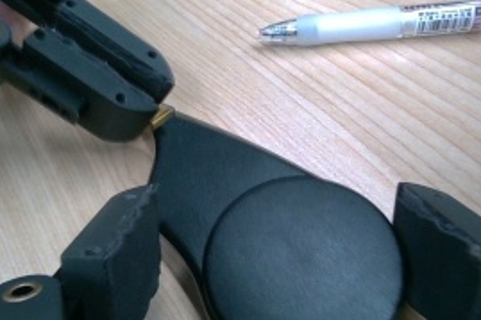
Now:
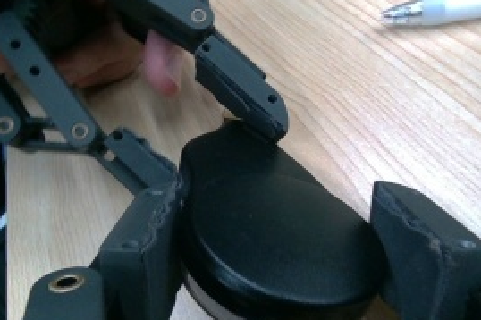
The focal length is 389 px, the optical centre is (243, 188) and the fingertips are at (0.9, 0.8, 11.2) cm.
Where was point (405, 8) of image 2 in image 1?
[281, 27]
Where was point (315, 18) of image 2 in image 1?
[192, 32]
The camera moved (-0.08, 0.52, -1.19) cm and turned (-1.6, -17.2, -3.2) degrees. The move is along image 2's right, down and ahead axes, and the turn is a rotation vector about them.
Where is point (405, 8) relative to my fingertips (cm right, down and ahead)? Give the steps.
Same point in image 1: (281, 27)
Lens distortion: small, but the shift is too small to rely on once the turn is undone
Estimated depth ≈ 14.9 cm
Right of the camera = (x − centre x) × depth / focal length = (405 − 243) × 14.9 / 389 = 6.2 cm
Down from the camera = (y − centre y) × depth / focal length = (8 − 188) × 14.9 / 389 = -6.9 cm
From the fingertips = (right, down, depth) − fingertips = (6.2, -6.9, 14.9) − (0.9, 0.8, 11.2) = (5.3, -7.7, 3.7) cm
Between the fingers? no
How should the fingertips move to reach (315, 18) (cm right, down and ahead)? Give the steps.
Same point in image 1: (192, 32)
Lens distortion: small
With the camera's turn undone = (192, 32) rotated by (1.6, 17.2, 3.2) degrees = (319, 18)
Disparity in x = 319 − 315 = 4 px, too small to triangulate
Estimated depth ≈ 18.0 cm
Right of the camera = (x − centre x) × depth / focal length = (315 − 243) × 18.0 / 389 = 3.3 cm
Down from the camera = (y − centre y) × depth / focal length = (18 − 188) × 18.0 / 389 = -7.9 cm
From the fingertips = (right, down, depth) − fingertips = (3.3, -7.9, 18.0) − (0.9, 0.8, 11.2) = (2.4, -8.7, 6.8) cm
Between the fingers? no
